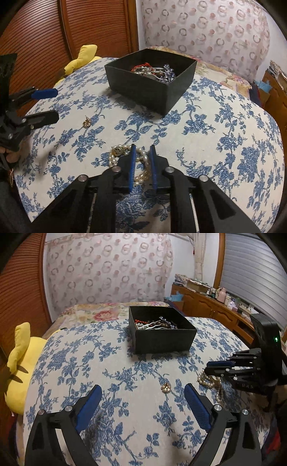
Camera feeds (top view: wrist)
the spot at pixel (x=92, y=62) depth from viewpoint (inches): 14.2
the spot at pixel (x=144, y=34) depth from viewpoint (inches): 67.2
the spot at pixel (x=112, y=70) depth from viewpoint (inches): 6.5
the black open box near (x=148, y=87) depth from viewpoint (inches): 5.6
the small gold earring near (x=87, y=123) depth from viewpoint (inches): 6.4
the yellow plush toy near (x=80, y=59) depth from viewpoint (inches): 19.0
